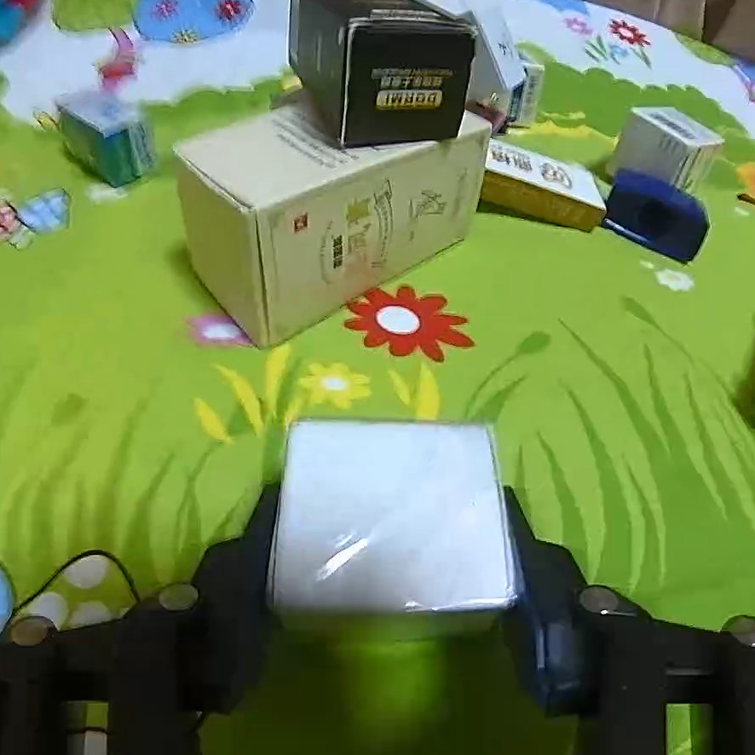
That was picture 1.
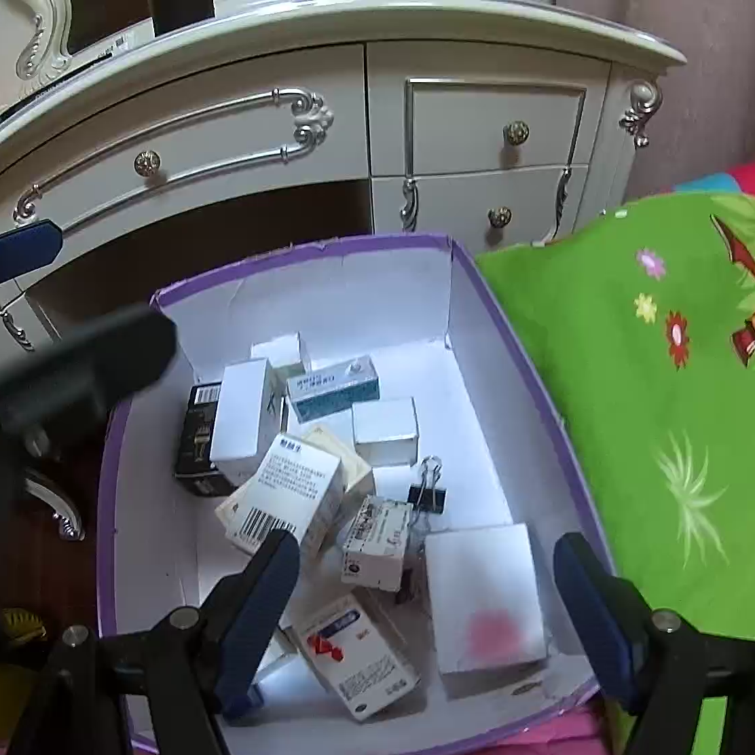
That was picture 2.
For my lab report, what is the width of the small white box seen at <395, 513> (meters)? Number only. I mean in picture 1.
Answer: 0.044
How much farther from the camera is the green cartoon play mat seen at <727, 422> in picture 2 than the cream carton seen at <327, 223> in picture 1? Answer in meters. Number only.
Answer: 0.067
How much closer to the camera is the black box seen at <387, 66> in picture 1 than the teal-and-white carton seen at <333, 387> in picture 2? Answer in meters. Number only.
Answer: 0.187
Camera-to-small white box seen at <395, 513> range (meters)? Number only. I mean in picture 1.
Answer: 0.095
